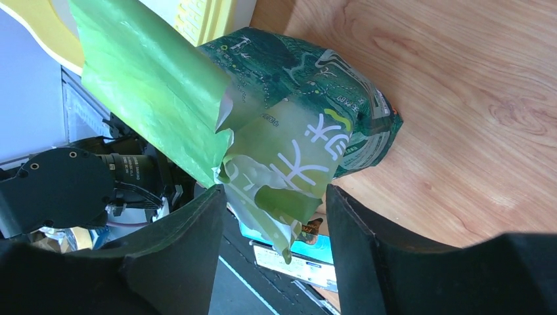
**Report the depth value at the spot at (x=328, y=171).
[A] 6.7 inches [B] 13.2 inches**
[A]

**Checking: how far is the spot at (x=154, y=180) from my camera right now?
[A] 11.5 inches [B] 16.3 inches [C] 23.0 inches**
[A]

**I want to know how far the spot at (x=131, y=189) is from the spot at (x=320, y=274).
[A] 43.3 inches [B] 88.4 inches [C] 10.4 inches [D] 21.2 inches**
[C]

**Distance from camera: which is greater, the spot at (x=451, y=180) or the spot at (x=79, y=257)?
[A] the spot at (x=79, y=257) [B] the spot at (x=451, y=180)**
[B]

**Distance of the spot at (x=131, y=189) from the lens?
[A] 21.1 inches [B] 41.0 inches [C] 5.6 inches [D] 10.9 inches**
[D]

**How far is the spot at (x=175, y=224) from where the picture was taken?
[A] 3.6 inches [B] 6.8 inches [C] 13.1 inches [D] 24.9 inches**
[A]

